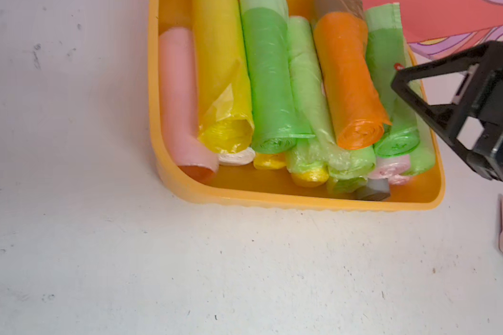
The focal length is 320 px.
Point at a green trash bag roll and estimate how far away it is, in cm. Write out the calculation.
Location: (386, 52)
Opposite edges: (384, 5), (398, 156)
Size in pixels = √((398 - 384)² + (156 - 5)²) = 152 px
True size ≈ 15.4 cm
Depth = focal length · true size / size in pixels = 320 · 15.4 / 152 = 32.4 cm
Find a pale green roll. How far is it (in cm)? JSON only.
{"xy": [347, 163], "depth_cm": 29.1}
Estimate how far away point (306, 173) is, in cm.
34.2
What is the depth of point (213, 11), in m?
0.280
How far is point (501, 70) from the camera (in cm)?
22.3
